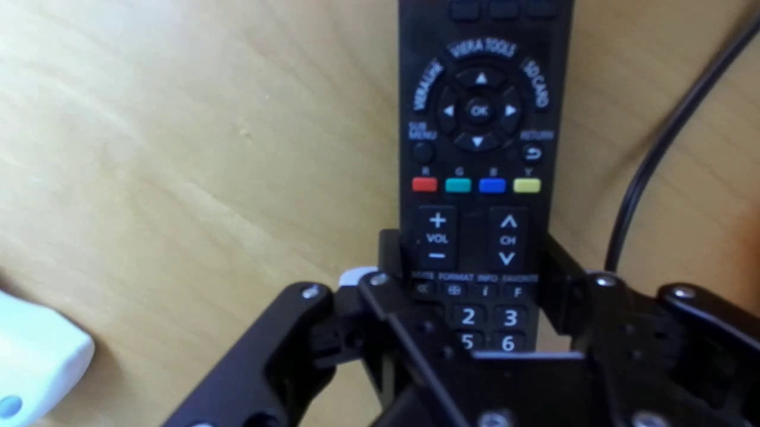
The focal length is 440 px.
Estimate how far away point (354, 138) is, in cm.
16.9
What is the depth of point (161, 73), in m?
0.17
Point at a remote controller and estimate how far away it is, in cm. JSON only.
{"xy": [481, 46], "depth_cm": 12.2}
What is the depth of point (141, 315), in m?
0.20
